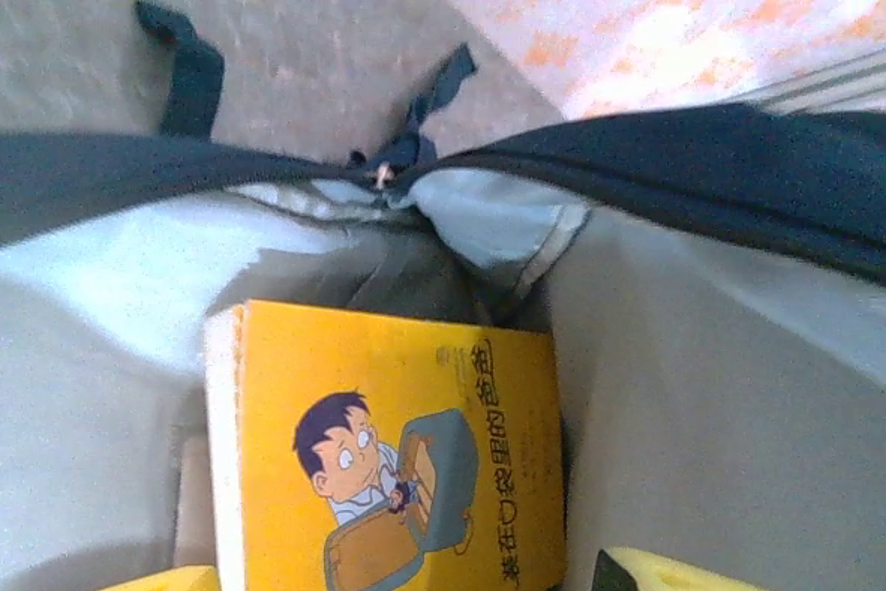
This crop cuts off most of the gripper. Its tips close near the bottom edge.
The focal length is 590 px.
If I wanted my jaws lined up with the dark strap at x=198, y=60, how far would I slide sideways? [metres] A rough figure will do. Tell me briefly.
Answer: About 0.11 metres to the left.
What is the projected distance from the fingertips to the dark strap at x=198, y=60 along the approach direction? [metres] A rough figure will do. Tell me briefly.
Answer: Roughly 0.26 metres.
